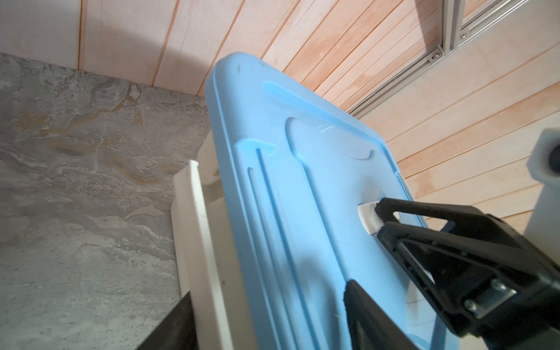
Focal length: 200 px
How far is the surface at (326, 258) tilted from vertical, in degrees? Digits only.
88
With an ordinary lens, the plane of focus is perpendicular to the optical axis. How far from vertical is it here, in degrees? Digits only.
36
